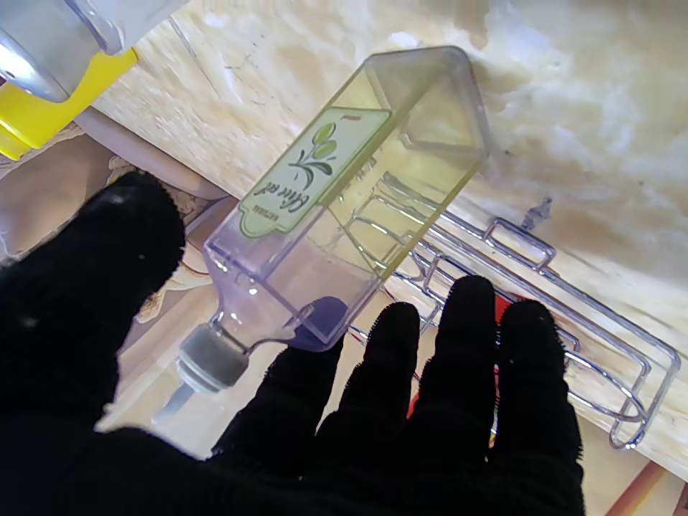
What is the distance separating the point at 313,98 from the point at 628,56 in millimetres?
135

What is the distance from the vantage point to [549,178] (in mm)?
142

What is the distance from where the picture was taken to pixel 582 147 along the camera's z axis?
0.12 m

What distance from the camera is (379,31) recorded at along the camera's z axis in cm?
13.7

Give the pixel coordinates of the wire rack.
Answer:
(586, 316)

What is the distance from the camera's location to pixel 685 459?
26.1cm

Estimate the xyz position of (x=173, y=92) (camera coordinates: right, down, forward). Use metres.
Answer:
(-0.147, -0.143, 0.332)

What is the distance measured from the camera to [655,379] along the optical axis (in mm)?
203

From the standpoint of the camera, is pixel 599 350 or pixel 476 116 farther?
pixel 599 350

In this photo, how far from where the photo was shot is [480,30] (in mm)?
114

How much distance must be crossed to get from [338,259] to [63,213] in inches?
23.26

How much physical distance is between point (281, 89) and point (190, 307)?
30.1 cm

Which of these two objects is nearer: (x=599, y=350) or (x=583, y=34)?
(x=583, y=34)

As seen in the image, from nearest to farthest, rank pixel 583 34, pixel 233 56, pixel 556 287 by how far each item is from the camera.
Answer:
pixel 583 34 → pixel 556 287 → pixel 233 56

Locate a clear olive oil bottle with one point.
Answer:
[334,208]

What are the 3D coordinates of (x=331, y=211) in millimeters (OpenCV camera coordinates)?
(-4, -13, 105)

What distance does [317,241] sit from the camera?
0.10 m

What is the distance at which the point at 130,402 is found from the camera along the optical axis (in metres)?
0.38

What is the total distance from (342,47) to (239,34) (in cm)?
7.1
